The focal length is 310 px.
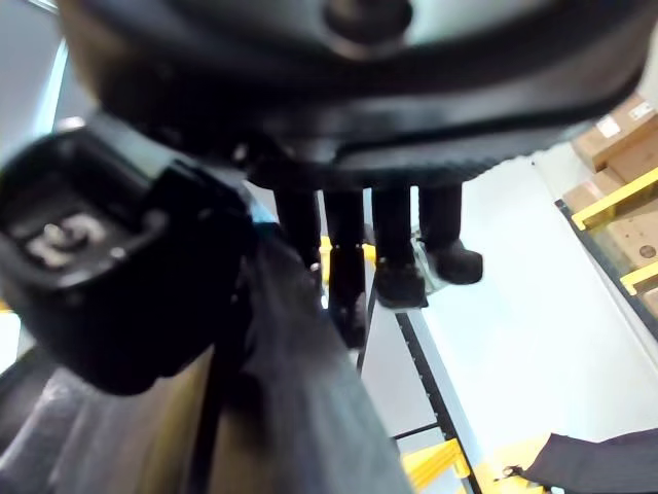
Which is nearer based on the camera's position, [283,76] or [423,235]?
[283,76]

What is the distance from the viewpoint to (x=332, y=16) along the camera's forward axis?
0.140ft

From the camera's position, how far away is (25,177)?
0.044 metres

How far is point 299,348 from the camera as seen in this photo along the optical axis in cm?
5.8

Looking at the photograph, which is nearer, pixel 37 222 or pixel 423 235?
pixel 37 222

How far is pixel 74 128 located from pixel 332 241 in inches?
3.40

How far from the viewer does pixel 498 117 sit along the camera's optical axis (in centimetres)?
5.2

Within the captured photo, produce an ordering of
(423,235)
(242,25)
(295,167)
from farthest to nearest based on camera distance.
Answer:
(423,235) → (295,167) → (242,25)

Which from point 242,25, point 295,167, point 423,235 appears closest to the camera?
point 242,25

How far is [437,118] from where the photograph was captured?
0.052 metres

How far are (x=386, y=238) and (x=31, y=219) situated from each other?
0.092m

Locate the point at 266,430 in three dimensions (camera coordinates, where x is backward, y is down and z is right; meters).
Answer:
(-0.050, 0.028, -0.011)

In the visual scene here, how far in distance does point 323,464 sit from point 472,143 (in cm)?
5.9

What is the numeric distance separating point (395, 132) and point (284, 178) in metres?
0.025

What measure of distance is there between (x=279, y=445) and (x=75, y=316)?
0.117ft

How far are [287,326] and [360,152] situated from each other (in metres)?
0.036

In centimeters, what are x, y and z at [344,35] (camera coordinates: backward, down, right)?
(-4.4, -3.1, 0.1)

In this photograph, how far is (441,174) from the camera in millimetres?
70

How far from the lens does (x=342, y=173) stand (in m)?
0.066

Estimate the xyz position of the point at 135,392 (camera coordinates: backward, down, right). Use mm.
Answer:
(-51, 23, -33)

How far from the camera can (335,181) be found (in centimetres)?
6.9

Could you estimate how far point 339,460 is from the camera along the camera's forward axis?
0.047 m

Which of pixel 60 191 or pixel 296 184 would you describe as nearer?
pixel 60 191
